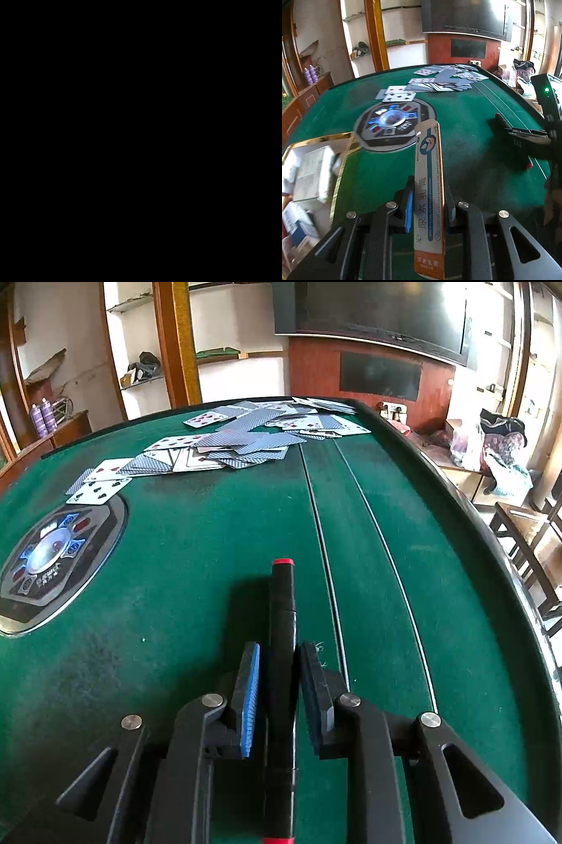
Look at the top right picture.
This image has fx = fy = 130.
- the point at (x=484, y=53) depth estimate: 55.5in.
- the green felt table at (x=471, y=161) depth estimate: 8.0in.
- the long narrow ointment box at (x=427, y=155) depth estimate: 4.4in.
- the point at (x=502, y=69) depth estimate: 55.0in.
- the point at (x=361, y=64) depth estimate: 49.1in.
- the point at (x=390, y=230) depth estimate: 2.3in.
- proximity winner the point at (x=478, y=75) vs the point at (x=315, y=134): The point at (x=315, y=134).
